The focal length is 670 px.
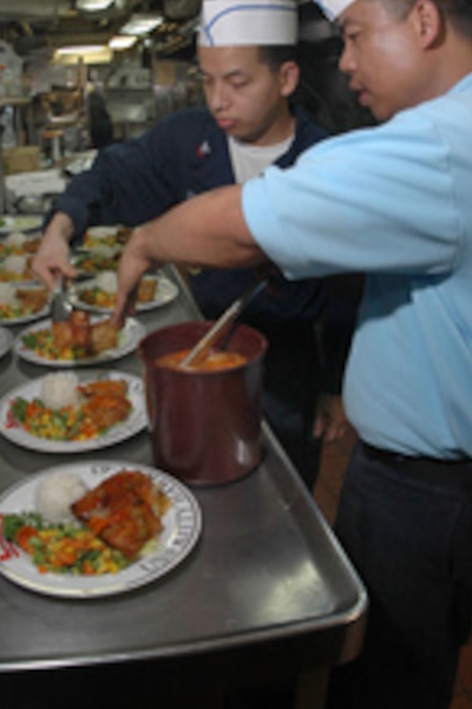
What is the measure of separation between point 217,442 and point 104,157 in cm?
165

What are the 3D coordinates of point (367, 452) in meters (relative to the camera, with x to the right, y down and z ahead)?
(0.35, 0.26, 1.79)

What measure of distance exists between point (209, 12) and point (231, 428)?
1602mm

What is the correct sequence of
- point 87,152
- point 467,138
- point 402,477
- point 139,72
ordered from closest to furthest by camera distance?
point 467,138
point 402,477
point 87,152
point 139,72

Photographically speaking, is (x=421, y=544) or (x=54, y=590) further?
(x=421, y=544)

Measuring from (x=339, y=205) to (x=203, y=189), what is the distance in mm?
1538

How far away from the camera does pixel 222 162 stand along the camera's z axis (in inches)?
98.7

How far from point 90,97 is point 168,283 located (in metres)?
7.00

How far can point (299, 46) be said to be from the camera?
6505 millimetres

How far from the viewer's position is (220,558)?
136cm

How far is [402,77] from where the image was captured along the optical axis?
1.41 m

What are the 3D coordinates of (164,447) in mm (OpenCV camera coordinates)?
(-164, 213, 1526)

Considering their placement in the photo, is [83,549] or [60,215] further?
[60,215]

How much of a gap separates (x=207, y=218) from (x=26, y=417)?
0.86 metres

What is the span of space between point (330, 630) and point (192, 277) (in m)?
1.95

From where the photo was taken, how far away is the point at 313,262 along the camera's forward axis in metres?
1.19

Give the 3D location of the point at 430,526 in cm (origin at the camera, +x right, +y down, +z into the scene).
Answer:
(48, 43, 171)

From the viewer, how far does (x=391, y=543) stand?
1785 millimetres

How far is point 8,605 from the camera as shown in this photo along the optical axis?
1224 millimetres

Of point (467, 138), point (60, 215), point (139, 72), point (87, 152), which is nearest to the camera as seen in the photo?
point (467, 138)

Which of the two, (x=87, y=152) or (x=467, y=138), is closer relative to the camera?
(x=467, y=138)

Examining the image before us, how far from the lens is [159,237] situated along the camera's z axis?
1387 millimetres

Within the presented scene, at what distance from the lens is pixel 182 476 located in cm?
155
